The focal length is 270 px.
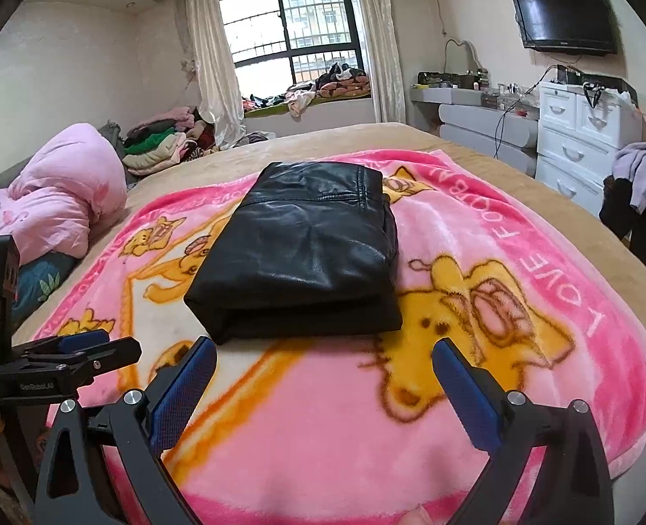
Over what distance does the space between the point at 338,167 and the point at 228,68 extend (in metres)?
2.77

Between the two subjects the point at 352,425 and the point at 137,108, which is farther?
the point at 137,108

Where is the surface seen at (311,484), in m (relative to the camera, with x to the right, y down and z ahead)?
(-0.008, 0.150, 0.136)

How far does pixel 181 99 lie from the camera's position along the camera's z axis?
88.75 inches

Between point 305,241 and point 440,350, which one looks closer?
point 440,350

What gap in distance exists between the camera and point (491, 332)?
209mm

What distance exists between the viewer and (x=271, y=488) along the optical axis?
0.442 ft

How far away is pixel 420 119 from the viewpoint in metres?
2.58

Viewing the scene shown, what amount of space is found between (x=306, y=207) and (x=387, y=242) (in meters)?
0.11

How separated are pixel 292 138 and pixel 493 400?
65.92 inches

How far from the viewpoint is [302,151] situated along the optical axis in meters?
1.09

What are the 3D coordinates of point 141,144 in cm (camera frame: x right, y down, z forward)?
(-148.6, -96.9, 167.0)

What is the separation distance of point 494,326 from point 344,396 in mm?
154

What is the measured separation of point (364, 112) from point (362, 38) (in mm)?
924

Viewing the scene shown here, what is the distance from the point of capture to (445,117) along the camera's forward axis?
1.91 m

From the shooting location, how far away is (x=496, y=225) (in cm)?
36.2

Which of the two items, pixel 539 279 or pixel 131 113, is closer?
pixel 539 279

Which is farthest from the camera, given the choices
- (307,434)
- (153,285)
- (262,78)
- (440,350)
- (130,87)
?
(262,78)

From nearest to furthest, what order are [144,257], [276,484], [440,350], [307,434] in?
[440,350] → [276,484] → [307,434] → [144,257]

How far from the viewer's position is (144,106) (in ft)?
7.19

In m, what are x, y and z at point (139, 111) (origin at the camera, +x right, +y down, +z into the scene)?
(-2.045, -1.688, 2.116)

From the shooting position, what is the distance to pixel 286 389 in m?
0.21

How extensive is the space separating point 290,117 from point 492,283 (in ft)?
9.62
